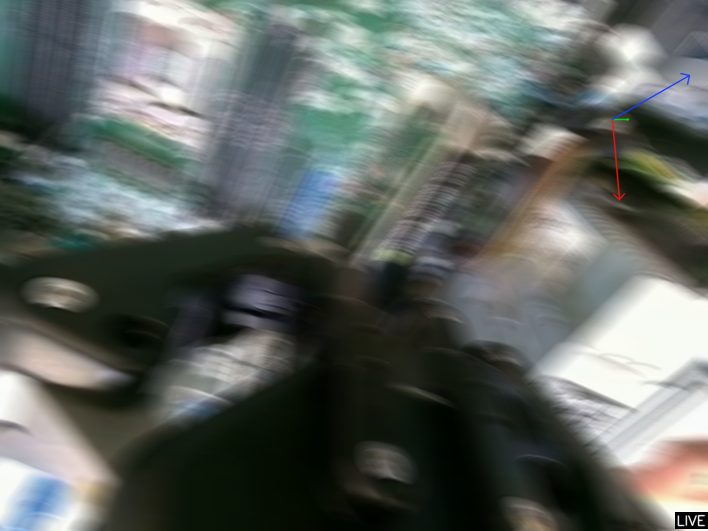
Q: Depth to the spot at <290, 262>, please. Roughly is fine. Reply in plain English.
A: 11 cm, roughly.
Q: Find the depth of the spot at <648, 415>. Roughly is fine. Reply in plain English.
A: Its depth is about 23 cm.
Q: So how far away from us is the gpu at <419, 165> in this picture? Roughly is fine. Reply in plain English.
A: The depth is 12 cm.
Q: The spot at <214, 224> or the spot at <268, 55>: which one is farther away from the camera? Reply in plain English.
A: The spot at <214, 224> is deeper.
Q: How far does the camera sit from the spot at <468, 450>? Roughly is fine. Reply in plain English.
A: Maybe 8 cm.
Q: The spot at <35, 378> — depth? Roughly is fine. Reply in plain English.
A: Roughly 6 cm from the viewpoint.
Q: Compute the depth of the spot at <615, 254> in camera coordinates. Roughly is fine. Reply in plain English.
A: It's roughly 21 cm from the lens.
